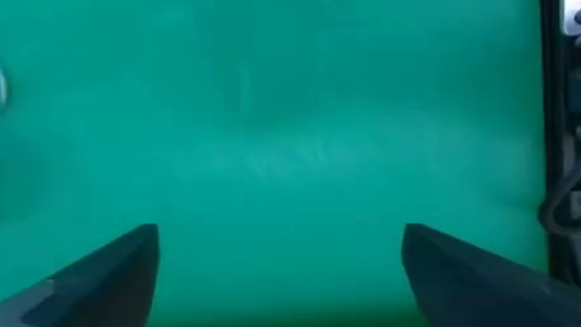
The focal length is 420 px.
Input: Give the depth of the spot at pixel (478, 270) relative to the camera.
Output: roughly 3.2 inches
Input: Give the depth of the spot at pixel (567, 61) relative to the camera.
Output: roughly 11.1 inches
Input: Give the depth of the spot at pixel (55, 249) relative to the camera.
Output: roughly 13.0 inches
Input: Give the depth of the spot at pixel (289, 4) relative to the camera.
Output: roughly 11.5 inches
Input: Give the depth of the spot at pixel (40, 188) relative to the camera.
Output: roughly 12.6 inches
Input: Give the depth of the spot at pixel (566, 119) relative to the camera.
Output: roughly 11.5 inches
